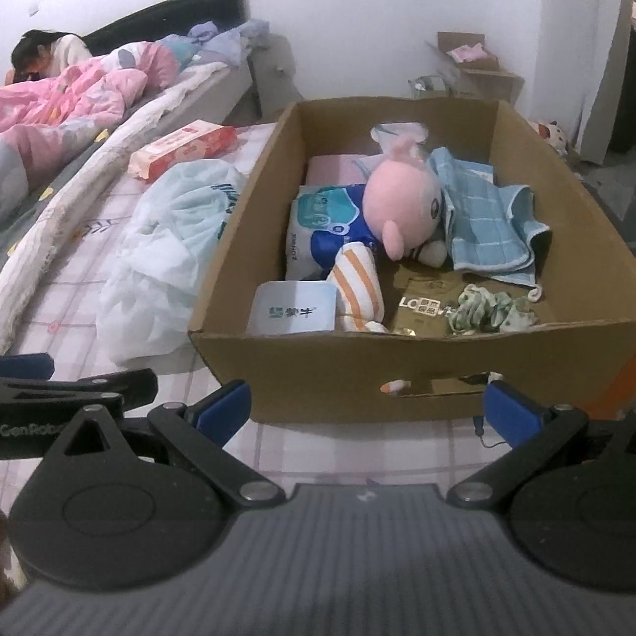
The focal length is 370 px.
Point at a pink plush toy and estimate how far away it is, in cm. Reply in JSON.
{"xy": [403, 195], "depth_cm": 33.4}
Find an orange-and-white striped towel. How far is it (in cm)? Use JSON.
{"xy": [354, 274], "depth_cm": 29.4}
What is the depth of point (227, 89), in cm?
121.5
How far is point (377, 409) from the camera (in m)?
0.27
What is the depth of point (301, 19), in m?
1.48
